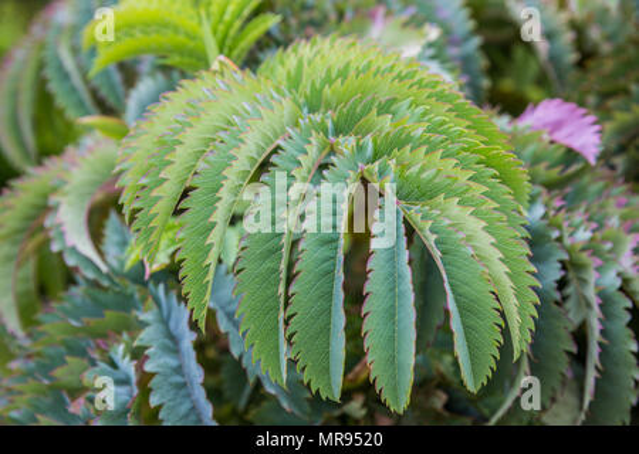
| nearer to lens (the point at (x=253, y=260) / the point at (x=449, y=372)) | The point at (x=253, y=260) |
| camera range to the clump of leaves at (x=334, y=149) | 543mm |
| depth reading for the point at (x=276, y=132) | 544mm |
| the point at (x=338, y=78) distance to camera | 559mm |
| distance from the point at (x=276, y=132) to the clump of leaves at (x=334, y=149) | 39mm |
| the point at (x=253, y=260)–the point at (x=338, y=78) distance | 140mm |
